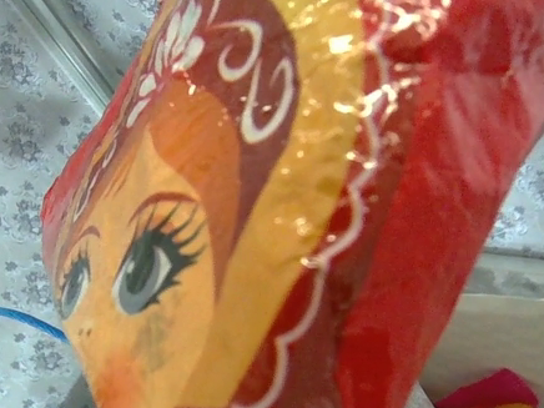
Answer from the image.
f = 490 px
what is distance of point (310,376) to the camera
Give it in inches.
Approximately 2.0 in.
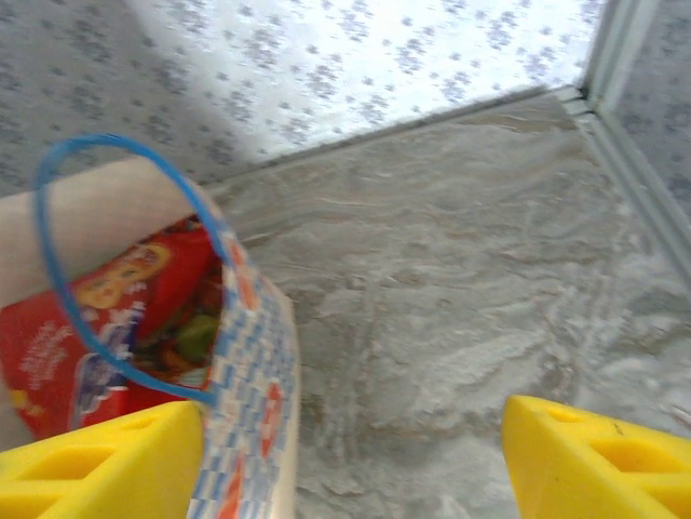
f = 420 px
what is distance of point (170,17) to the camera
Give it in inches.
Approximately 17.8 in.
